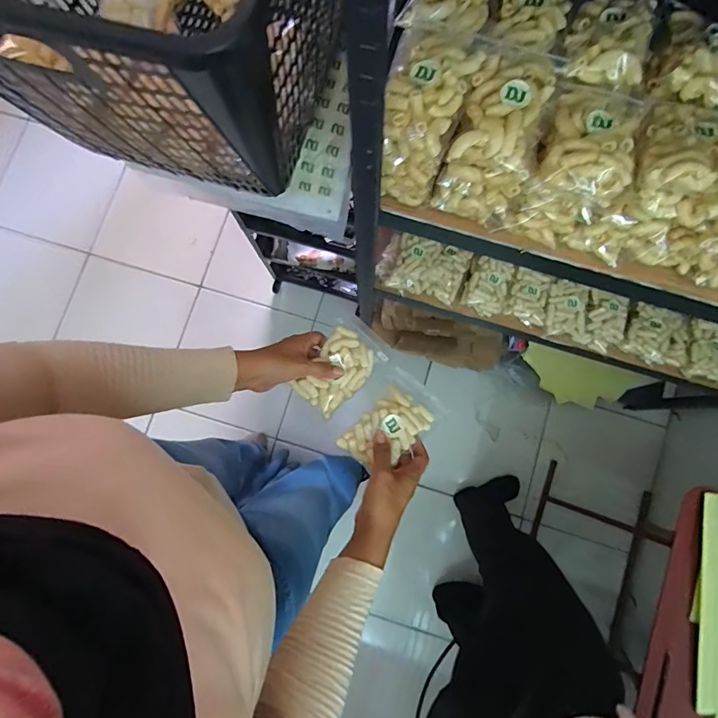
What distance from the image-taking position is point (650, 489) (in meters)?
1.271

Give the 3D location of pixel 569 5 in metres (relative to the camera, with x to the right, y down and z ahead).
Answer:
(0.220, -0.370, 0.454)

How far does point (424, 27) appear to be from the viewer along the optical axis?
0.442 metres

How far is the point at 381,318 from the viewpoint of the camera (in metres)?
1.136

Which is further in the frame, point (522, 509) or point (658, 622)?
point (522, 509)

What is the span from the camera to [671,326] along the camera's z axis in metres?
0.856

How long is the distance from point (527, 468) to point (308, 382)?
979 mm

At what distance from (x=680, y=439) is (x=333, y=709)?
1271mm

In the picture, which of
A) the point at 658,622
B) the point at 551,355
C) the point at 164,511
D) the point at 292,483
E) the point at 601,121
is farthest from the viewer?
the point at 551,355

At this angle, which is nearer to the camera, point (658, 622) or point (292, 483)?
point (658, 622)

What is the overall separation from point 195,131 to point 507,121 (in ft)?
0.996

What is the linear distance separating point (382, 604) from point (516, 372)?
828 millimetres

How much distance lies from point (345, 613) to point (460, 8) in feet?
2.047

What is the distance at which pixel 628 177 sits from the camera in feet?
1.334

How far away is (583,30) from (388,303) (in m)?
0.687

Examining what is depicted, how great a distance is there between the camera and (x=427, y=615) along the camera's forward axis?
4.171 feet

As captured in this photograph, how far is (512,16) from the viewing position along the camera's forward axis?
0.447 metres

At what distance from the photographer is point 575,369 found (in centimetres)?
118.1

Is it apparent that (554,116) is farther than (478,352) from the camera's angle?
No

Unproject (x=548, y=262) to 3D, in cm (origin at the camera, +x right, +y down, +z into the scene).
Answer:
(25.8, -13.1, 59.1)

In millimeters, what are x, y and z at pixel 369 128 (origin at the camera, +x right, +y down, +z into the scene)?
(10, -232, 437)

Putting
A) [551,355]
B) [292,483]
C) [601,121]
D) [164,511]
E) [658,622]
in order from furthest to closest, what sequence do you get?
[551,355]
[292,483]
[658,622]
[601,121]
[164,511]

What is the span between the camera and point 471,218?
1.849 ft
